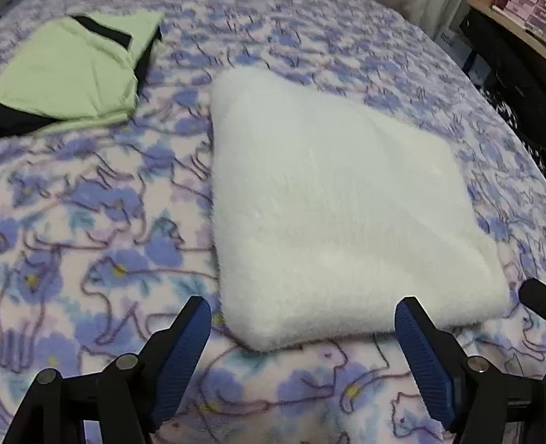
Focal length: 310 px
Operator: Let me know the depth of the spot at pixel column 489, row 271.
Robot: 0.237 m
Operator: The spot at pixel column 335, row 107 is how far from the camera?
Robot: 0.320 m
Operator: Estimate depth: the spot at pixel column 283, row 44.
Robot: 0.527 m
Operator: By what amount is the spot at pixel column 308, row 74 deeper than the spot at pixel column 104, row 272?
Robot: 0.250 m
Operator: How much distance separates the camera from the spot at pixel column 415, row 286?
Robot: 0.212 m
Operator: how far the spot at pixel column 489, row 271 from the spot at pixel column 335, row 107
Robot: 0.239 m
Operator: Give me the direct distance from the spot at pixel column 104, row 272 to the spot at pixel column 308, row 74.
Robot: 0.433 m
